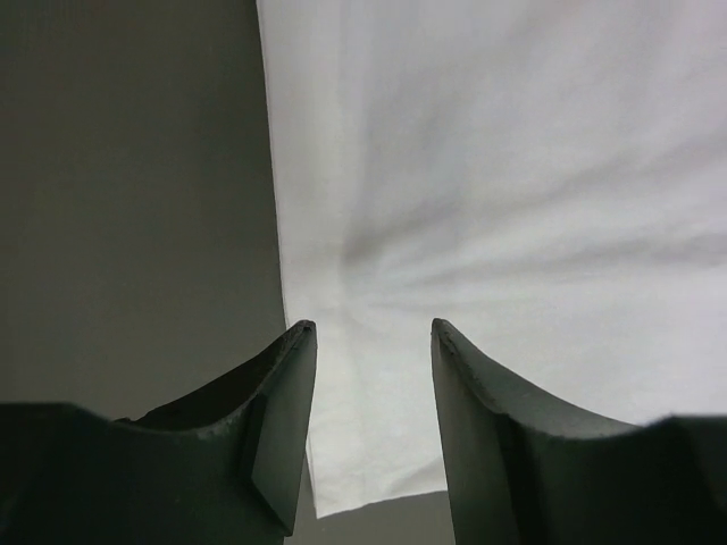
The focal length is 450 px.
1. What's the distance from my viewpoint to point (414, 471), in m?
0.237
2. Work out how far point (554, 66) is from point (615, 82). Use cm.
2.6
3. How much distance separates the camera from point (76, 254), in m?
0.168
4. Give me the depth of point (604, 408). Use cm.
23.5
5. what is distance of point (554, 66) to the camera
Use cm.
16.1
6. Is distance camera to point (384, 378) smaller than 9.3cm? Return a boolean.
False
